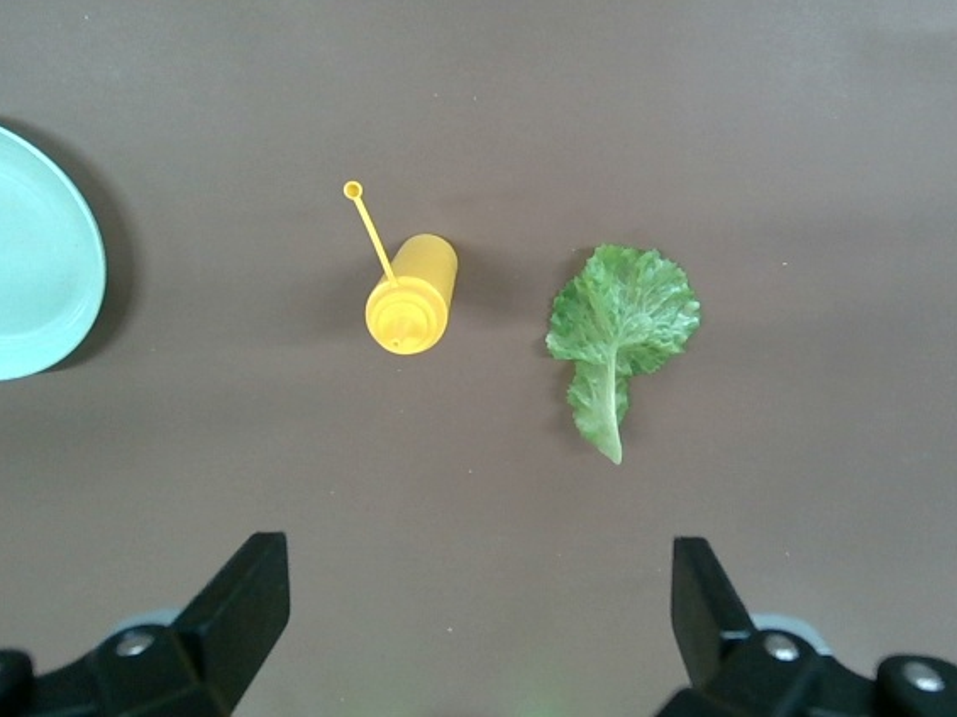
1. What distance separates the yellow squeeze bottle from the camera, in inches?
14.4
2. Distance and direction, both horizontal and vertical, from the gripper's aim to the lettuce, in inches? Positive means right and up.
3.5, 0.7
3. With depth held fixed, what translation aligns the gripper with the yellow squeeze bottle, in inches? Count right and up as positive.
-2.1, 1.7
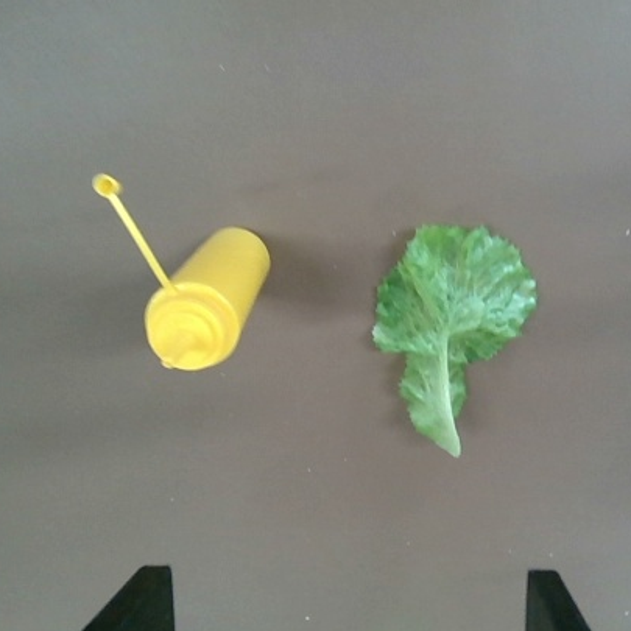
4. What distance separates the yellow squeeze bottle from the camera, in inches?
11.7
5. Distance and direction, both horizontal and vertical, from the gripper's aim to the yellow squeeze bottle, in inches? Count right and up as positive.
-3.3, 2.7
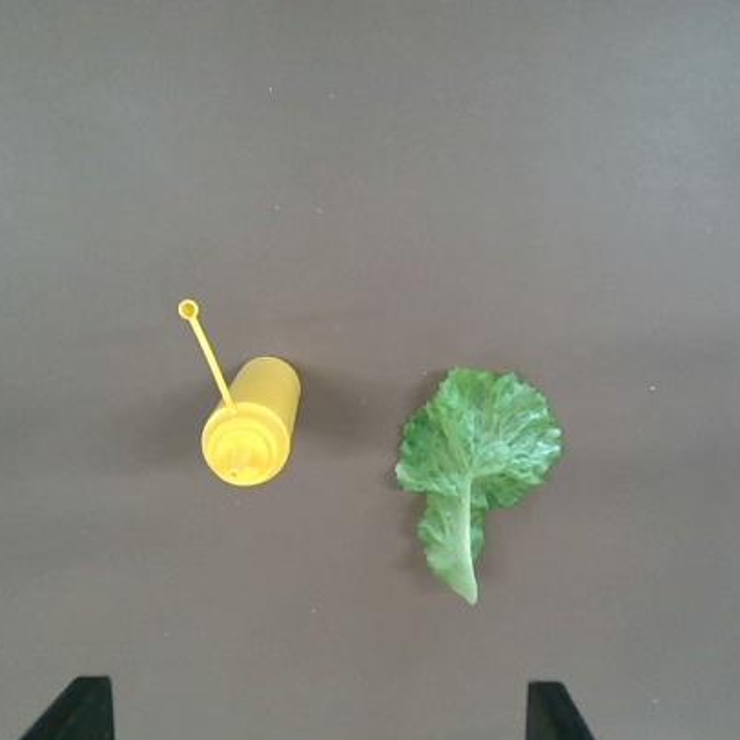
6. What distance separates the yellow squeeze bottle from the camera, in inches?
14.4
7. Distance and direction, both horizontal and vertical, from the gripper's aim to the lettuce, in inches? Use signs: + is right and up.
3.7, 0.7
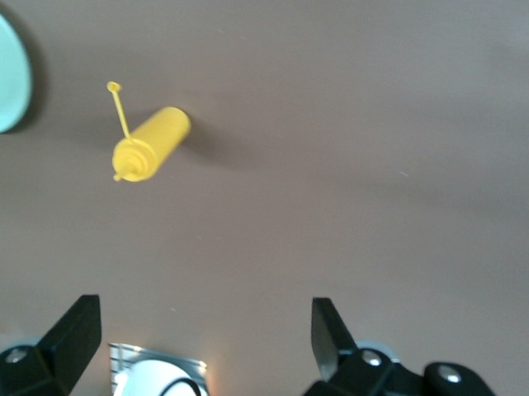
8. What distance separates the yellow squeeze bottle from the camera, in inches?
14.3
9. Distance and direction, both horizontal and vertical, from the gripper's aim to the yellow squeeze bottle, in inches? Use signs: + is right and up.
-3.2, 2.2
